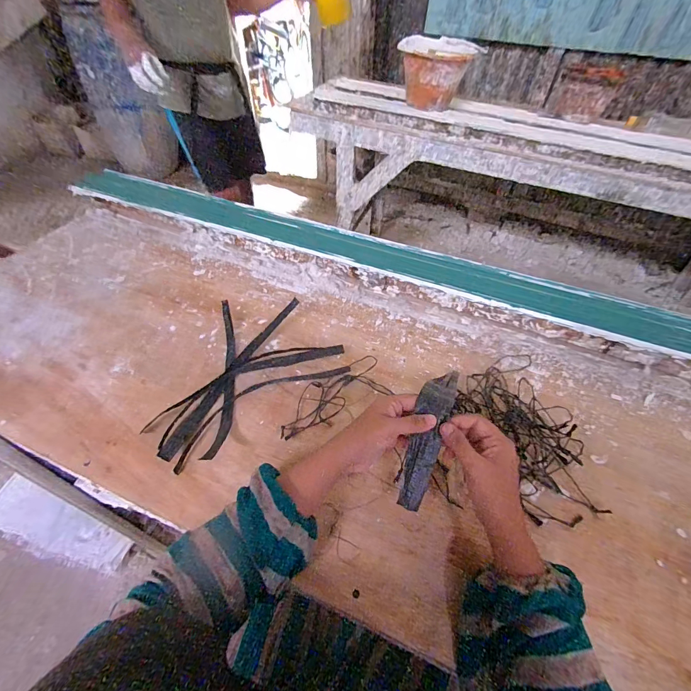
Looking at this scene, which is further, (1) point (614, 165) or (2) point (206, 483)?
(1) point (614, 165)

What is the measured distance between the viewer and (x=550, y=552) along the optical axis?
1.292ft

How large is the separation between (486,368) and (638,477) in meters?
0.23

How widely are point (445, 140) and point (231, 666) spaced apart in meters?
1.45

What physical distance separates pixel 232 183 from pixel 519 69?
157.8cm

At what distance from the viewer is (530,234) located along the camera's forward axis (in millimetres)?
2258

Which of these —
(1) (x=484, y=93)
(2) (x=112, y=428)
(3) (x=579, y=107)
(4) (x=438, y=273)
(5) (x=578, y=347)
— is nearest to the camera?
(2) (x=112, y=428)

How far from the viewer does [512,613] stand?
314 millimetres

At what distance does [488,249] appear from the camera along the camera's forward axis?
2236mm

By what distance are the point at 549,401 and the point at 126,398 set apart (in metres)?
0.61

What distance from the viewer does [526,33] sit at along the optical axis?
1693 millimetres

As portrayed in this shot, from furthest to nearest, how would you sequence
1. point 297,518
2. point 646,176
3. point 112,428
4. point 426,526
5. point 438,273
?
point 646,176
point 438,273
point 112,428
point 426,526
point 297,518

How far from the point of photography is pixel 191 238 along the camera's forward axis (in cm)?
74.8

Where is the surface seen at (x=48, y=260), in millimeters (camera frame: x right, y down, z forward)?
(-586, -167, 686)

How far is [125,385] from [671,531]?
727 mm

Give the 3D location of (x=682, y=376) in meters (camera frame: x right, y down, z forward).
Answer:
(0.530, 0.049, 0.553)

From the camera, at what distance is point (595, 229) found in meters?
2.09

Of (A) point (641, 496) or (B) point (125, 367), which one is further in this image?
(B) point (125, 367)

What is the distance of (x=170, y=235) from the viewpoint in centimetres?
75.8

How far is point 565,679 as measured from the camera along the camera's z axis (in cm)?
27.9

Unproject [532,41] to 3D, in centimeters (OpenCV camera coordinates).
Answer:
(88.7, -144.4, 168.6)

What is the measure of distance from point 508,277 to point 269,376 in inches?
18.21

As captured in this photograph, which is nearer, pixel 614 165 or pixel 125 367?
pixel 125 367
